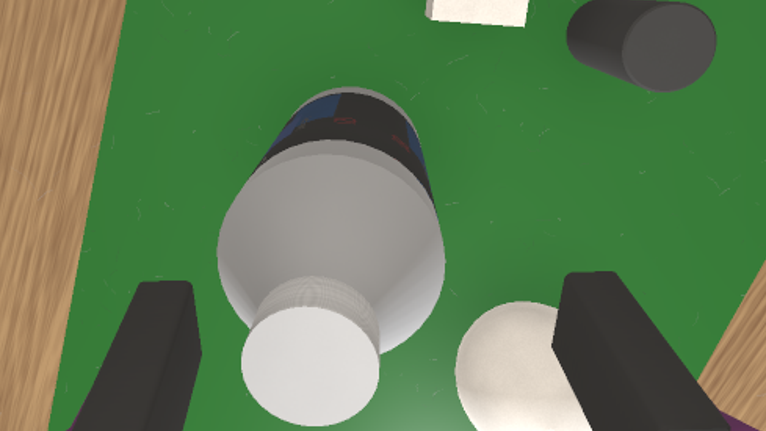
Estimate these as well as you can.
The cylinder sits 13.6 cm from the gripper's fingertips.
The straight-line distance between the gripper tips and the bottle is 2.4 cm.
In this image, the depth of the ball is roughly 23.3 cm.
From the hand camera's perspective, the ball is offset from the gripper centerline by 10.3 cm down.
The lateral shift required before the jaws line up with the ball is 6.7 cm right.
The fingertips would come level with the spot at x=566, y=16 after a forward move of 15.4 cm.
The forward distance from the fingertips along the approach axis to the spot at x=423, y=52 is 15.8 cm.
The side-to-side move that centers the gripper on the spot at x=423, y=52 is 3.4 cm right.
